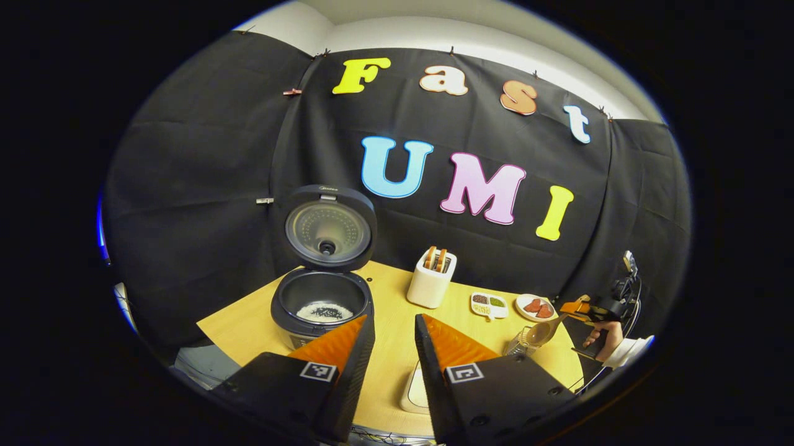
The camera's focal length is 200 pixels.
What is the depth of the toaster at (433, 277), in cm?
65.3
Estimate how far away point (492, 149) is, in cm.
77.1
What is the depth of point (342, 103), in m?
0.835
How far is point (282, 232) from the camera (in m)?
0.410
